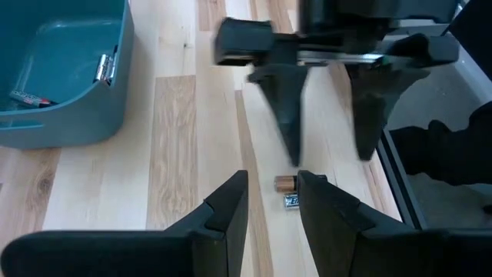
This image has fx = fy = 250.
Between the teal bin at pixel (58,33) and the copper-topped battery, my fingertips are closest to the copper-topped battery.
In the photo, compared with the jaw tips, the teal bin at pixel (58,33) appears higher.
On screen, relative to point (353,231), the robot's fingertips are higher.
